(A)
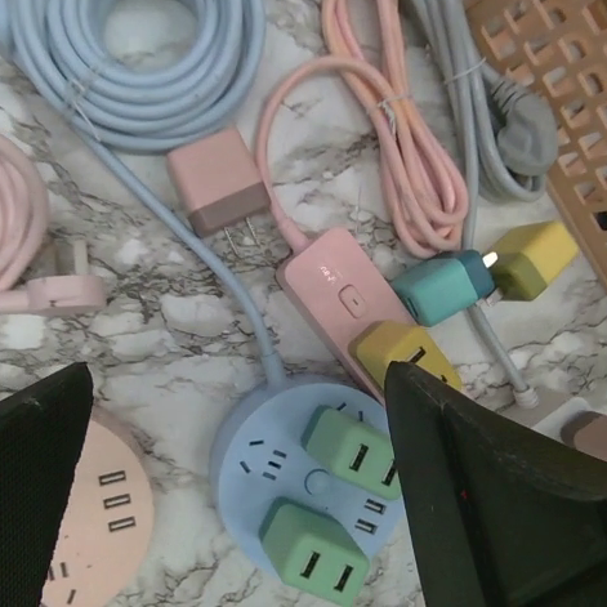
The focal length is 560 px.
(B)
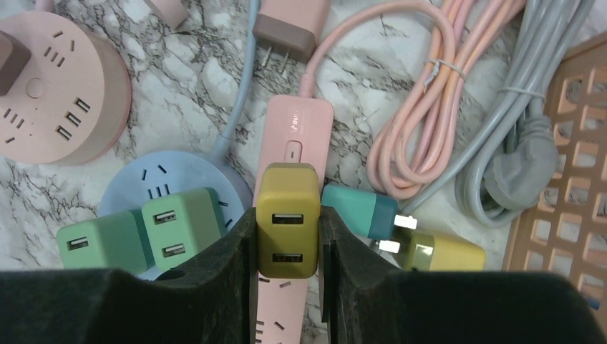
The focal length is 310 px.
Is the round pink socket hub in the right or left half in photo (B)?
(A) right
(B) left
(B)
